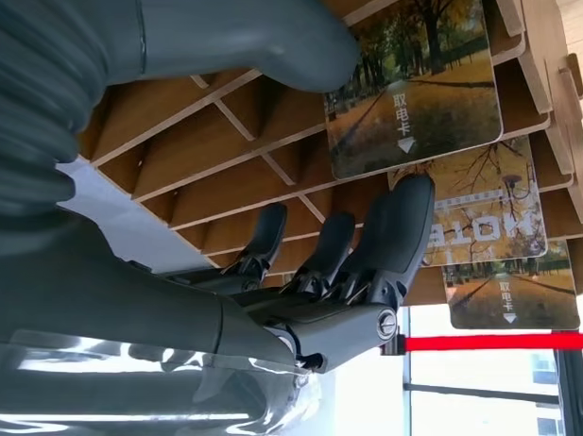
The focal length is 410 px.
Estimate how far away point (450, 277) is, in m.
0.189
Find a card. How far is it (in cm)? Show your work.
Position in the image: (510, 293)
Opposite edges: (449, 305), (573, 283)
Span in the image = √((573 - 449)² + (305 - 283)²) = 126 px
Physical span ≈ 5.2 cm
Distance = focal length × physical span / span in the image = 410 × 5.2 / 126 = 16.9 cm
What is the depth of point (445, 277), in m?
0.191
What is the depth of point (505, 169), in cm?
13.9
